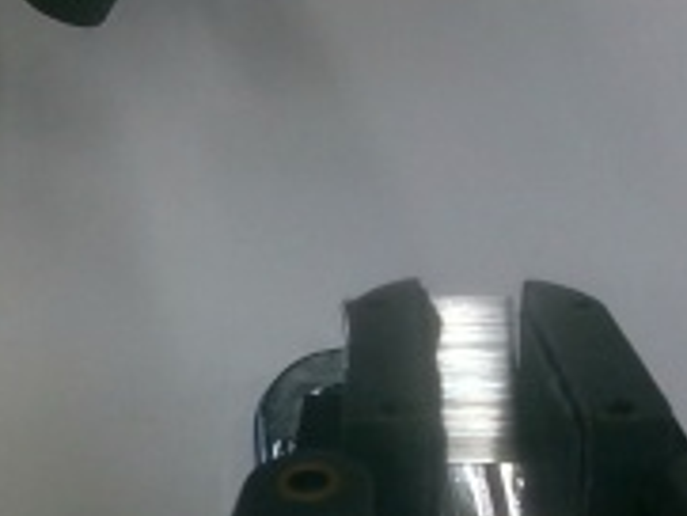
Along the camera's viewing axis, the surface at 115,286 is 20.4 centimetres out.
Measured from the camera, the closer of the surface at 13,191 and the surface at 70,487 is the surface at 70,487.
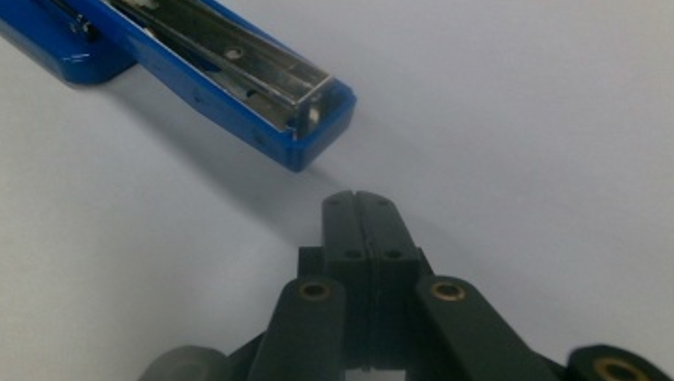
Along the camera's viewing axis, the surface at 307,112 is 9.4 centimetres out.
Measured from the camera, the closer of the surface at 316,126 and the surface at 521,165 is the surface at 316,126.
